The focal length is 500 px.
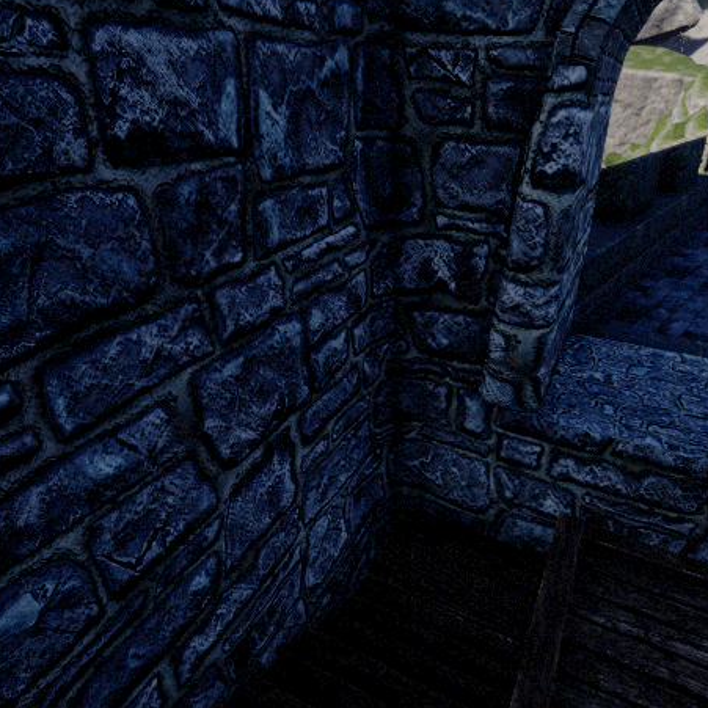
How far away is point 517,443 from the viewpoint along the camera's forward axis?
5.07 metres

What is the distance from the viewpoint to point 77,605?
2630 millimetres

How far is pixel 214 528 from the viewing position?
3.43 meters

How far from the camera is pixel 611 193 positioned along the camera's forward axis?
721 centimetres

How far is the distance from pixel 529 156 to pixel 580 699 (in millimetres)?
3427

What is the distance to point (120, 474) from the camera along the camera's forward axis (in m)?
2.67

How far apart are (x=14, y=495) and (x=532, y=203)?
3.60 m

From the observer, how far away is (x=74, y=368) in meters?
2.31

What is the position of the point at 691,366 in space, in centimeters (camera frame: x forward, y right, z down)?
(546, 383, 14)

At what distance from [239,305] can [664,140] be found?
38.7 meters

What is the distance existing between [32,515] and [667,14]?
286ft

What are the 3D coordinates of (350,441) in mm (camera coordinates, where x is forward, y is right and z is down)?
(4999, -17, 858)

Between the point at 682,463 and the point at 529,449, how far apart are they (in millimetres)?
1328

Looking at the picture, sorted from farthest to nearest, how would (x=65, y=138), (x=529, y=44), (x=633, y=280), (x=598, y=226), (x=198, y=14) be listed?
(x=633, y=280)
(x=598, y=226)
(x=529, y=44)
(x=198, y=14)
(x=65, y=138)

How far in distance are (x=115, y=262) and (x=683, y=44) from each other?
94175mm

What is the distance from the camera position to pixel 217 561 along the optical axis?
11.6 feet

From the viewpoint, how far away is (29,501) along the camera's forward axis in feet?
7.48

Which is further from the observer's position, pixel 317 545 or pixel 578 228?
pixel 317 545

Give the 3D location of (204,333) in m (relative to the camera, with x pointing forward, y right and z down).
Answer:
(2.95, -0.85, -0.12)

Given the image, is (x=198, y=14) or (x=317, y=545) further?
(x=317, y=545)

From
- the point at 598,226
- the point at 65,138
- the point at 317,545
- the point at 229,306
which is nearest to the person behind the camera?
the point at 65,138

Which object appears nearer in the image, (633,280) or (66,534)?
(66,534)

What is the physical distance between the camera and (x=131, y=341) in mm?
2532
